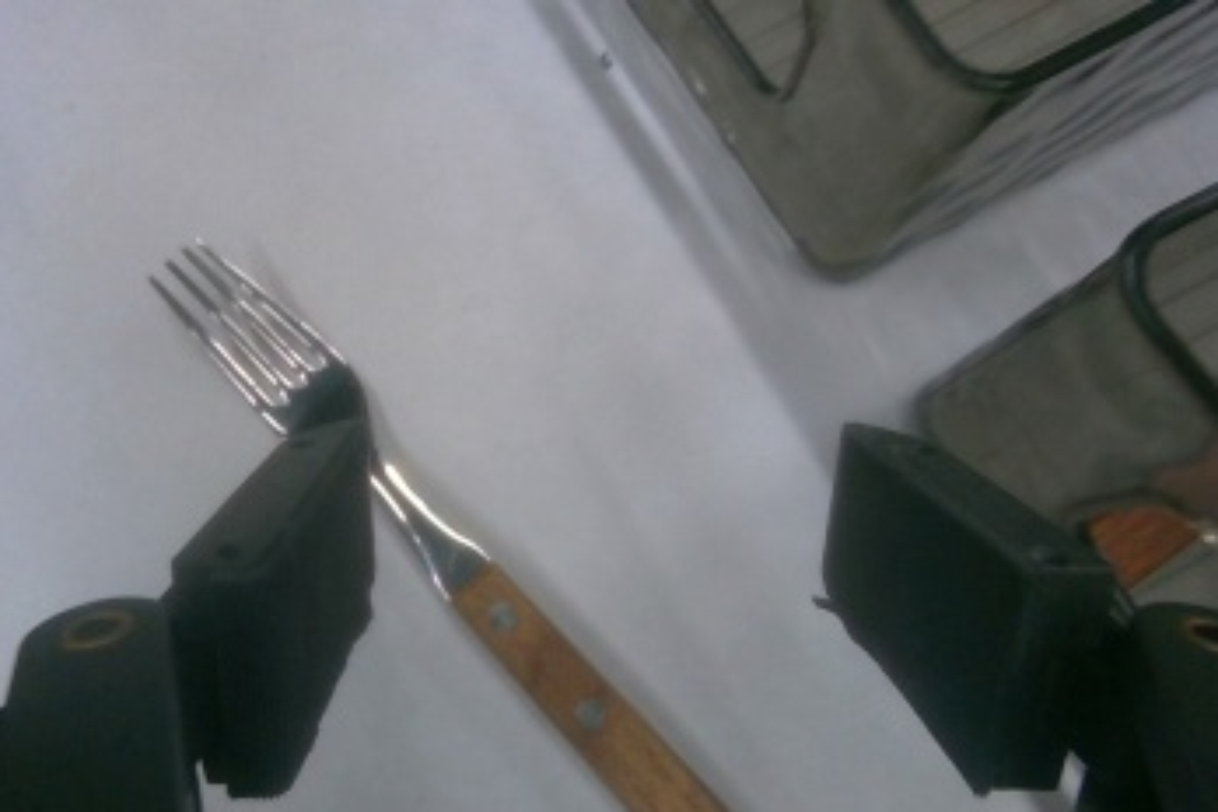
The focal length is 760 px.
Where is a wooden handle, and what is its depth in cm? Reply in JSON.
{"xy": [530, 656], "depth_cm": 16.0}
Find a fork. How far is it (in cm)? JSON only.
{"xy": [271, 355], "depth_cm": 19.1}
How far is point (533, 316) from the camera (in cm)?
19.1
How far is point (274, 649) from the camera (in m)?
0.07
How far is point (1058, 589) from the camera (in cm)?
6.4
